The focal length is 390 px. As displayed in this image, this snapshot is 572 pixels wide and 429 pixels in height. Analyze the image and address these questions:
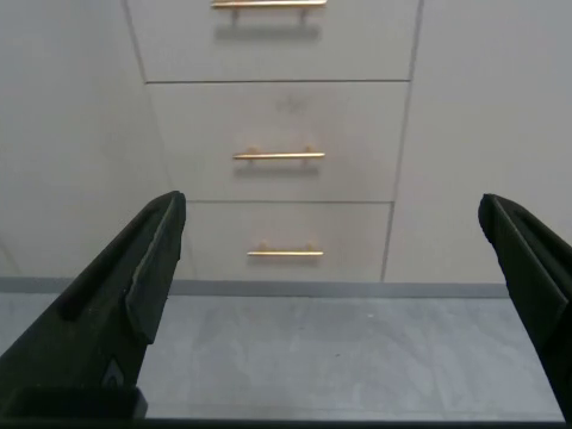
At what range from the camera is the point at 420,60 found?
52.2 cm

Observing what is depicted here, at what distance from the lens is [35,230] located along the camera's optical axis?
2.625 ft

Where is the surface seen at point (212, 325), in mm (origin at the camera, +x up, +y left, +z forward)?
(-247, 163, 871)

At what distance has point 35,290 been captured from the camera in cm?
97.5

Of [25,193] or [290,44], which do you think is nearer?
[290,44]

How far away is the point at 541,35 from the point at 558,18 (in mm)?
25

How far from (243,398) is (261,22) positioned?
645 mm

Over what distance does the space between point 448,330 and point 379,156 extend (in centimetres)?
44.0

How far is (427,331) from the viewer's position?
31.96 inches

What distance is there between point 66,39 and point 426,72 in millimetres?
506

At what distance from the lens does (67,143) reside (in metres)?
0.663

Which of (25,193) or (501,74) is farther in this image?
(25,193)

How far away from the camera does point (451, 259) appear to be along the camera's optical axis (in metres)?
0.731

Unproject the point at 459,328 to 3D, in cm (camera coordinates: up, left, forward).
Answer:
(-24.4, -37.0, 81.1)

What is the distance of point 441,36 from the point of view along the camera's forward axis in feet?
1.643

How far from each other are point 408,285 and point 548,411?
33.5cm

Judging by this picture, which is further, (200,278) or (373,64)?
(200,278)

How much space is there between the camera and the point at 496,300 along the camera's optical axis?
859 mm

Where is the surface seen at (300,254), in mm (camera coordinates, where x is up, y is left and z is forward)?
(-75, -28, 733)

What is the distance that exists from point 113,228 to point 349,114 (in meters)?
0.507

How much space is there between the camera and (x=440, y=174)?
0.625m
